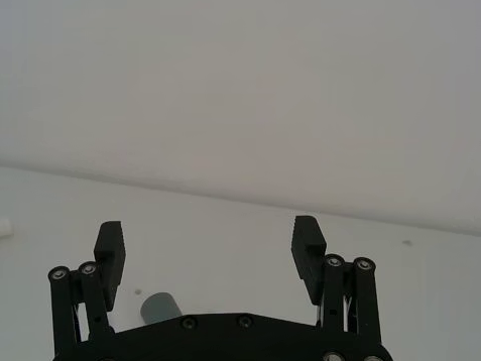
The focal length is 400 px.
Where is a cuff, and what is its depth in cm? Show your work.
Location: (159, 306)
Edge pixels: (140, 312), (175, 302)
Size in pixels = √((175 − 140)² + (312 − 302)²) = 36 px
Physical size ≈ 3.0 cm
Depth = focal length × physical size / size in pixels = 400 × 3.0 / 36 = 33.3 cm
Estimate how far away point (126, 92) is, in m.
0.449
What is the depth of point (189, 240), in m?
0.418
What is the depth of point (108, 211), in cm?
45.6
